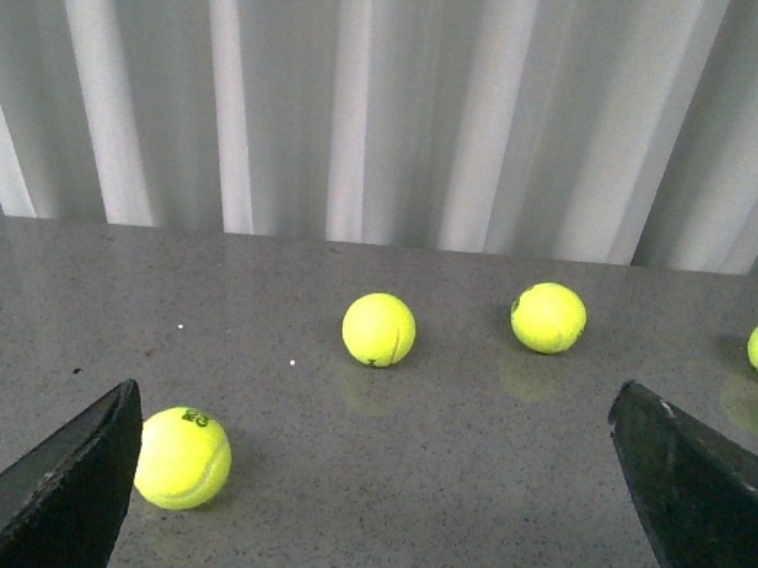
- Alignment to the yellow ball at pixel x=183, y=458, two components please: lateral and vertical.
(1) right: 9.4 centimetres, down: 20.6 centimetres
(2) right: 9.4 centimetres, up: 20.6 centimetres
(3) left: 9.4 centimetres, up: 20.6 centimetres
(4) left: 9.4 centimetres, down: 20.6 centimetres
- 4
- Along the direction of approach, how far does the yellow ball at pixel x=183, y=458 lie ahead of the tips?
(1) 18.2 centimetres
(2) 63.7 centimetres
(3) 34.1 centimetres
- 1
